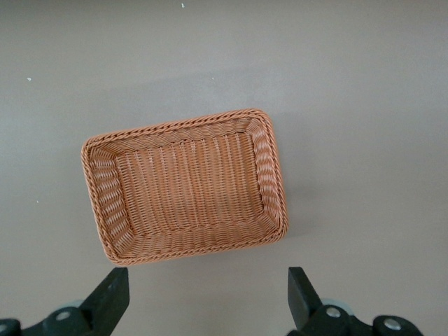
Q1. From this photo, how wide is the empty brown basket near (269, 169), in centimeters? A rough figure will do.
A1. 24 centimeters

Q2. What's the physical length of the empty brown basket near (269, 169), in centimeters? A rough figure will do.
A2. 34 centimeters

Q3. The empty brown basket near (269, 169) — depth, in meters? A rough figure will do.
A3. 0.49 meters

